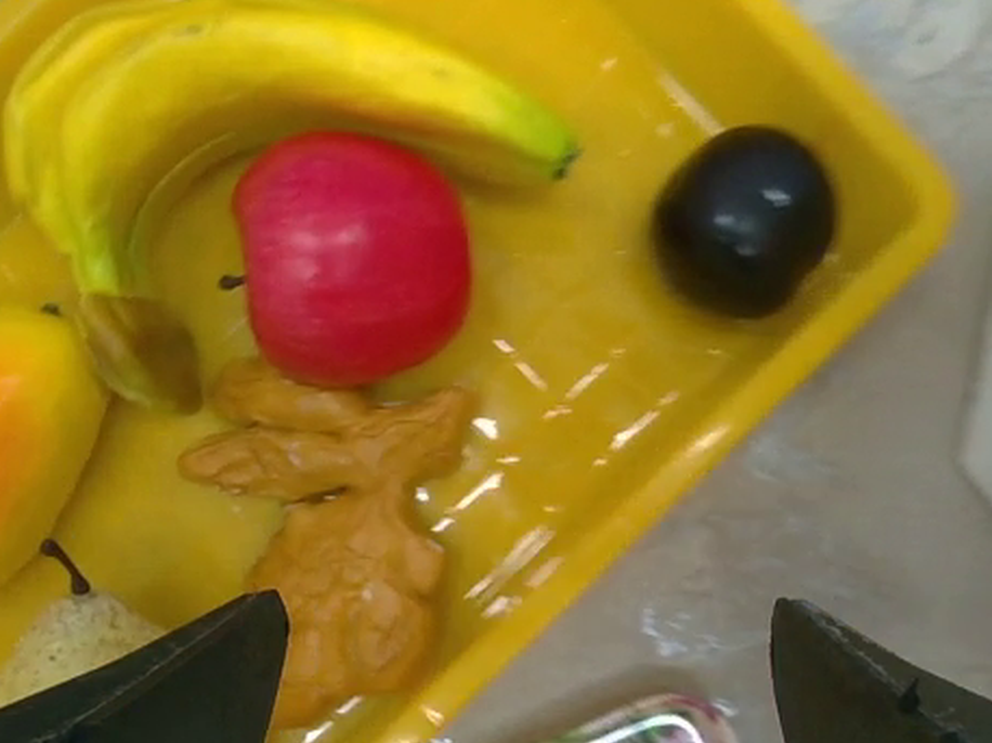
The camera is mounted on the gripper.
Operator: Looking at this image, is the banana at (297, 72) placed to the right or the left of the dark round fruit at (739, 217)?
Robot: left
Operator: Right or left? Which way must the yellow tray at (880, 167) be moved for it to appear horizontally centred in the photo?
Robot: left
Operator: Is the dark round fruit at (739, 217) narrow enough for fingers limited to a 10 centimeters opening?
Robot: yes
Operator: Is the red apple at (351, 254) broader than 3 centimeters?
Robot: yes
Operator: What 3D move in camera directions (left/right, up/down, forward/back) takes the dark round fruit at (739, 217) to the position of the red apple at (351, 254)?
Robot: left by 11.4 centimeters, down by 1.7 centimeters and back by 2.1 centimeters
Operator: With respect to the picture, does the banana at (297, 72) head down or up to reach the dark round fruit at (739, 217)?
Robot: down
